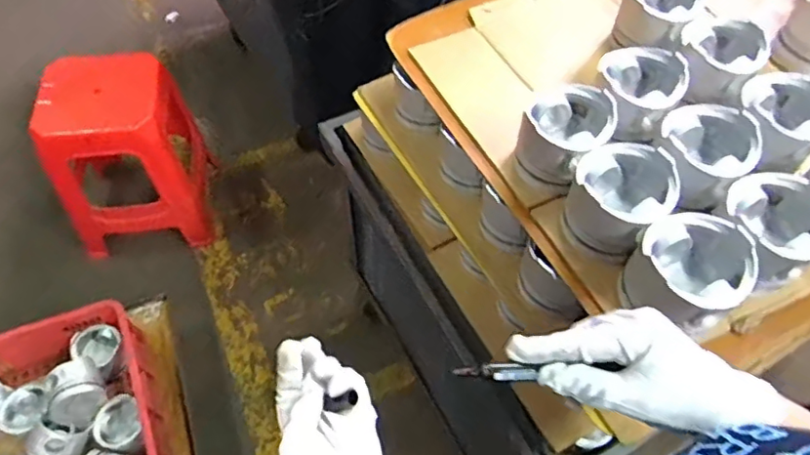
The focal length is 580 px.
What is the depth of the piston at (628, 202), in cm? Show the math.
Edge pixels: (621, 142), (621, 263)
True size ≈ 13.4 cm
Size in the image = 263 - 142 = 121 px
Distance from the camera = focal length × true size / size in the image = 580 × 13.4 / 121 = 64.2 cm
